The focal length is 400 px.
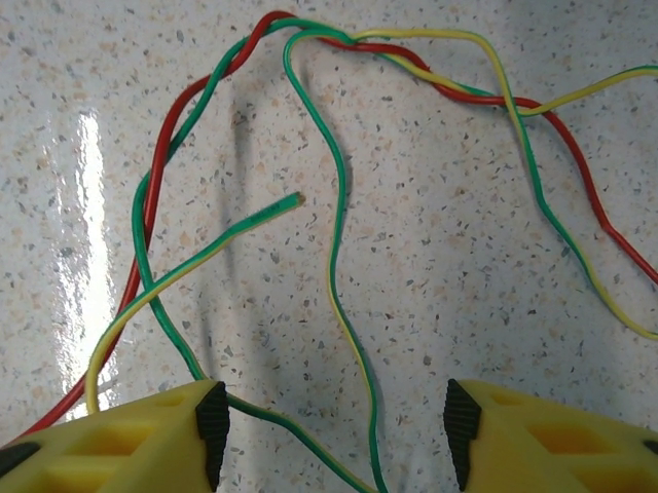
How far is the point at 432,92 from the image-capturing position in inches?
6.37

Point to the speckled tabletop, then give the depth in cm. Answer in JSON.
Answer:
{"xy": [463, 268], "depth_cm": 15.9}

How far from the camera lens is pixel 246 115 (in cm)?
15.0

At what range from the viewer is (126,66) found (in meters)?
0.145

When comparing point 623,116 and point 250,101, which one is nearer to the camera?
point 250,101

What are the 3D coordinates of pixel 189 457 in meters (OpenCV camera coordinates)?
(-0.025, 0.037, 0.072)

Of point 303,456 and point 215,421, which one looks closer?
point 215,421

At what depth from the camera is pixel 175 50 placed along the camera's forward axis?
14.8cm

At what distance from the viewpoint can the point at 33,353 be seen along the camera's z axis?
0.134 meters

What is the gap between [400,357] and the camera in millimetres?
153

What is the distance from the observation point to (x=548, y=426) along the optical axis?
0.232 feet

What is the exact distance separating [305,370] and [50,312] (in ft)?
0.295

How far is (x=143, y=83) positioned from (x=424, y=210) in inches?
4.53

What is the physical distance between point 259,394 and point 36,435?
8.3cm

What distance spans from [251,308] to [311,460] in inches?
2.33

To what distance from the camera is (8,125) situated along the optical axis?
0.138 metres

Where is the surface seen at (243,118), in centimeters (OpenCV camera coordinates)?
(-3.3, -4.9, 15.0)

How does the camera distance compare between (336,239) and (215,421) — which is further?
(336,239)
